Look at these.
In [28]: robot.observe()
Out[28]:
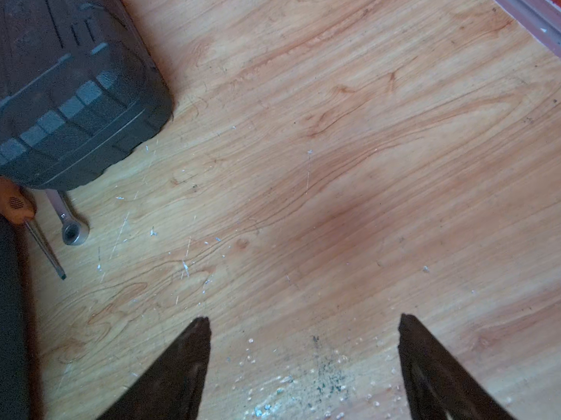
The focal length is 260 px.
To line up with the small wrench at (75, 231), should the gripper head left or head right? left
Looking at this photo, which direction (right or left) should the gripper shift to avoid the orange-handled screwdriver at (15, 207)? right
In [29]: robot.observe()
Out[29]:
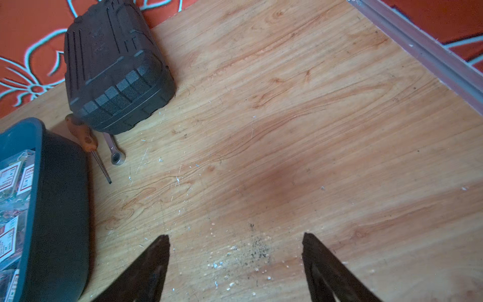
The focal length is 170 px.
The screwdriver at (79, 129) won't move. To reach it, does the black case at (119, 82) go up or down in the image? down
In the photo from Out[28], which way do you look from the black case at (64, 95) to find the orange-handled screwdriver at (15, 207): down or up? down
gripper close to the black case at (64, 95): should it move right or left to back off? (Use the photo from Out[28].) right
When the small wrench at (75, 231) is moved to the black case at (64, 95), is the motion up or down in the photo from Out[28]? up
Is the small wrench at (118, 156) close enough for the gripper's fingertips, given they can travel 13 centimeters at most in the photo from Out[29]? no
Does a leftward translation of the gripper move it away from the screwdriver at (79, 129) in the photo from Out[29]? no
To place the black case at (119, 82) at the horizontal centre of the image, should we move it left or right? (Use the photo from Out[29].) right
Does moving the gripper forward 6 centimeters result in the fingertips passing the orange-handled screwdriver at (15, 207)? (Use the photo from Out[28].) no
